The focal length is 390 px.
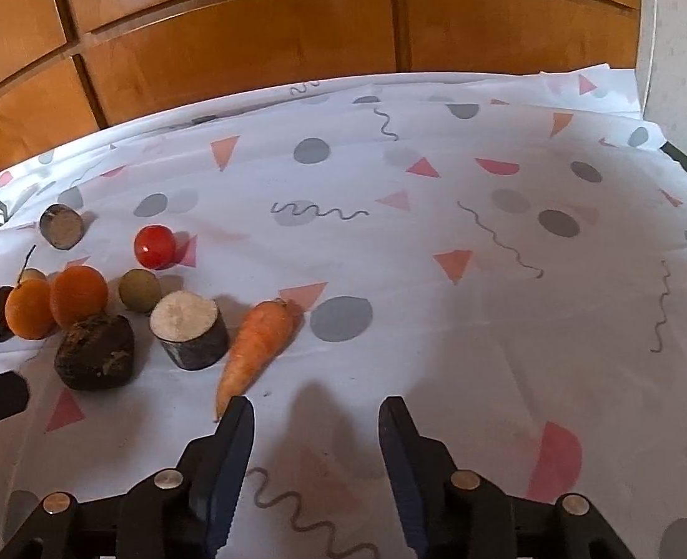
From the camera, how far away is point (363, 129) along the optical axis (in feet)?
0.980

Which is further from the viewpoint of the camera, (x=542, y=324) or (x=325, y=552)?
(x=542, y=324)

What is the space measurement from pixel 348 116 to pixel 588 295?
22.4 cm

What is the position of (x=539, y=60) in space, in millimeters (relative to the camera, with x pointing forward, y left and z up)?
(398, -261, 288)

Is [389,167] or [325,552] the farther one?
[389,167]

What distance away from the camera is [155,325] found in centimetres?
15.9

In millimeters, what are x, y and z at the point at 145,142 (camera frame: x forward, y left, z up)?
(378, 221, 160)

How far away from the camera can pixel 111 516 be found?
0.059 meters

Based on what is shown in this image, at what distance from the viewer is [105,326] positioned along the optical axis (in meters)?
0.162

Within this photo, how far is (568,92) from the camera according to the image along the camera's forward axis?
35.8cm

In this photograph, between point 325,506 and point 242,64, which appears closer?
point 325,506

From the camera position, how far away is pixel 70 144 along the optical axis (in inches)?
14.59

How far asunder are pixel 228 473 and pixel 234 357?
0.271 feet

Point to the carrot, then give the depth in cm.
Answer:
(257, 351), 16.0 cm

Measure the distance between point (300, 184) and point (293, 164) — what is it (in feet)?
0.095

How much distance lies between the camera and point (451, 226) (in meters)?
0.231

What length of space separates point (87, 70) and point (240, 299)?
0.408 meters

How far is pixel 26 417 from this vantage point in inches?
5.65
